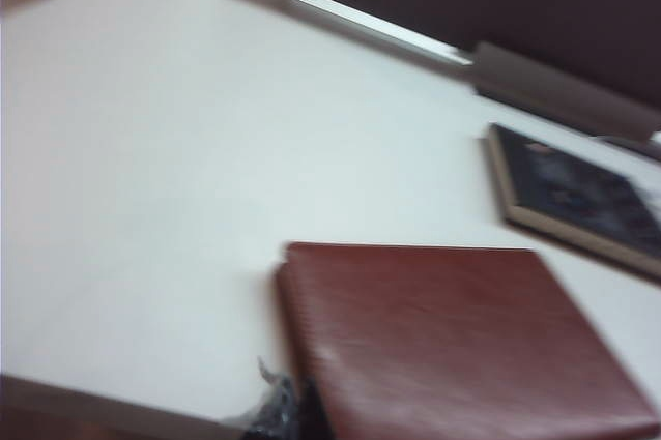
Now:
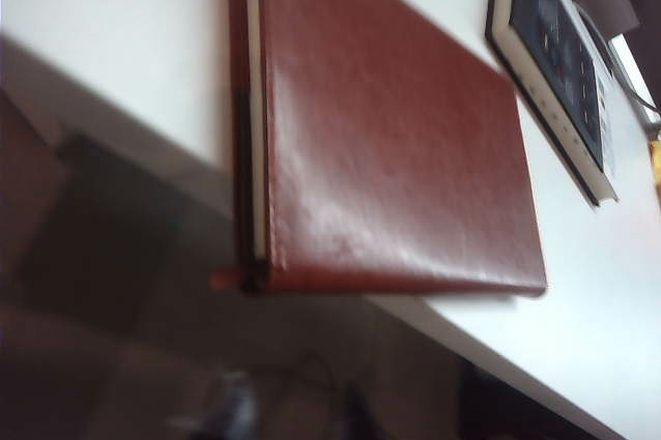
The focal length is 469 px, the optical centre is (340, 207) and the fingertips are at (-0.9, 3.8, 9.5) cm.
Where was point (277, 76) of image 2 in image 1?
[325, 352]
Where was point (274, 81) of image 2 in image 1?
[324, 358]
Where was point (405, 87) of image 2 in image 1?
[427, 310]
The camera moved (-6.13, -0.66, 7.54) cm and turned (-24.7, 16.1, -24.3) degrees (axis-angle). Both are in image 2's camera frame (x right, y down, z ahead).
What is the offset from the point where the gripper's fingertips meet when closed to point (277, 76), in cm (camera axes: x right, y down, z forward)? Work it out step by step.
Same point in image 1: (325, 352)
Lens distortion: small
Without the rotation = (325, 352) rotated by (24.7, -16.1, 24.3) degrees = (175, 104)
Shift in x = 175 - 277 = -102 px
Pixels from centre = 175 - 340 = -165 px
Depth = (focal length * move right - pixels from centre * move ahead) / shift = (469 * (-6.13) - (-165) * 7.54) / (-102) = (-2874.97 - (-1244.1)) / (-102) = -1630.87 / (-102) = 16.0 cm
Right of the camera = (x - centre x) * depth / focal length = (277 - 340) * 16.0 / 469 = -2.1 cm
Down from the camera = (y - centre y) * depth / focal length = (76 - 207) * 16.0 / 469 = -4.5 cm
From the fingertips = (right, down, depth) - fingertips = (-2.1, -4.5, 16.0) - (-0.9, 3.8, 9.5) = (-1.2, -8.3, 6.5) cm
Between the fingers? no
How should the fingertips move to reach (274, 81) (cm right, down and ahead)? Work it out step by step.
Same point in image 1: (324, 358)
Lens distortion: small
Without the rotation = (324, 358) rotated by (24.7, -16.1, 24.3) degrees = (172, 109)
Shift in x = 172 - 274 = -102 px
Pixels from centre = 172 - 340 = -168 px
Depth = (focal length * move right - pixels from centre * move ahead) / shift = (469 * (-6.13) - (-168) * 7.54) / (-102) = (-2874.97 - (-1266.72)) / (-102) = -1608.25 / (-102) = 15.8 cm
Right of the camera = (x - centre x) * depth / focal length = (274 - 340) * 15.8 / 469 = -2.2 cm
Down from the camera = (y - centre y) * depth / focal length = (81 - 207) * 15.8 / 469 = -4.2 cm
From the fingertips = (right, down, depth) - fingertips = (-2.2, -4.2, 15.8) - (-0.9, 3.8, 9.5) = (-1.3, -8.0, 6.3) cm
Between the fingers? no
